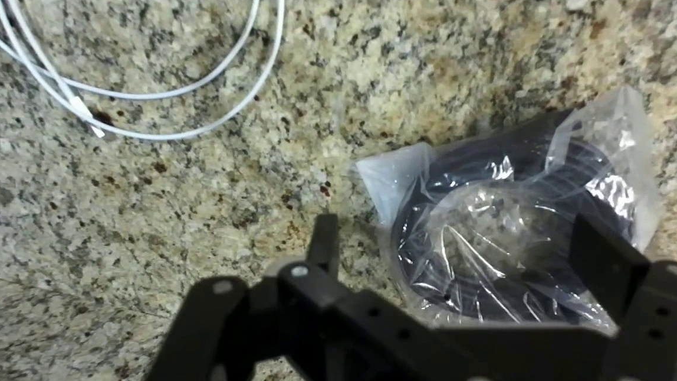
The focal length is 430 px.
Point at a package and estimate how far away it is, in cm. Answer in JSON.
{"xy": [480, 199], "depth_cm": 26.4}
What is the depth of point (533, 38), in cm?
22.0
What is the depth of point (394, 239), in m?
0.26
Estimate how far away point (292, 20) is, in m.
0.23
